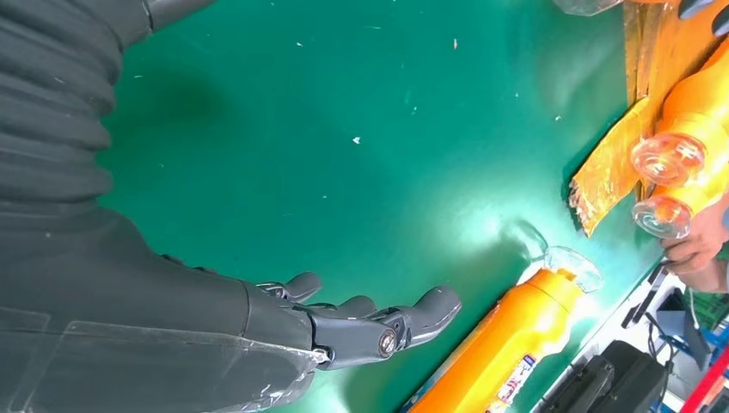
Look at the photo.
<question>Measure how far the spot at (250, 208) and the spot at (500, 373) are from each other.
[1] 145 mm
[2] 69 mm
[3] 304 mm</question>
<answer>3</answer>
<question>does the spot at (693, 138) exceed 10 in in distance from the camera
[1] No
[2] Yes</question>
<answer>2</answer>
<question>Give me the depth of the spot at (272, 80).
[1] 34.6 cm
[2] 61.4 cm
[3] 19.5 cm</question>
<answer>3</answer>
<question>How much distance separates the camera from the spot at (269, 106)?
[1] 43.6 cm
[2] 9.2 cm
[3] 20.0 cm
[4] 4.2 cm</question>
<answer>3</answer>
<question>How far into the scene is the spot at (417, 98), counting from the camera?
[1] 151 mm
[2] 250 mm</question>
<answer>2</answer>
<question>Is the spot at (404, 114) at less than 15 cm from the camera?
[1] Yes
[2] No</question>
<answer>2</answer>
